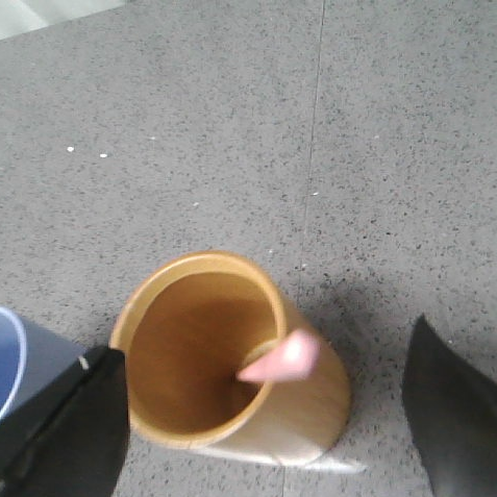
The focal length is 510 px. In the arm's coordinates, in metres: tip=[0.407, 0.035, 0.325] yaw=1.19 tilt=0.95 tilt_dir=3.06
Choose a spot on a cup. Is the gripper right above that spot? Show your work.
Cup: at (209, 312)
Spot straight below the gripper: (410, 473)
Offset right in the image ≈ -0.074 m
Offset up in the image ≈ 0.070 m
Image right, in the arm's axes = (cos(yaw), sin(yaw)) = (cos(1.19), sin(1.19)) = (0.372, 0.928)
Image up, in the arm's axes = (-sin(yaw), cos(yaw)) = (-0.928, 0.372)
Move = offset right · image right + offset up · image up = -0.074 · (0.372, 0.928) + 0.070 · (-0.928, 0.372) = (-0.092, -0.043) m
New position = tip + move = (0.407, 0.035) + (-0.092, -0.043) = (0.315, -0.008) m
Distance to move = √((-0.092)² + (-0.043)²) = 0.102 m
Lined up (within 0.02 m)? 0.102 ≥ 0.02, so no
